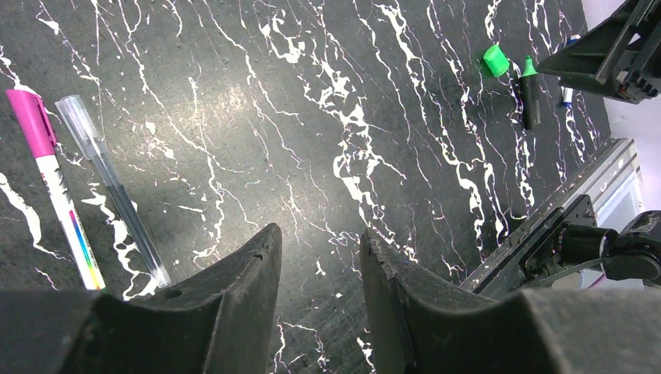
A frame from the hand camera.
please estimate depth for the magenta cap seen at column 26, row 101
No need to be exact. about 8 in
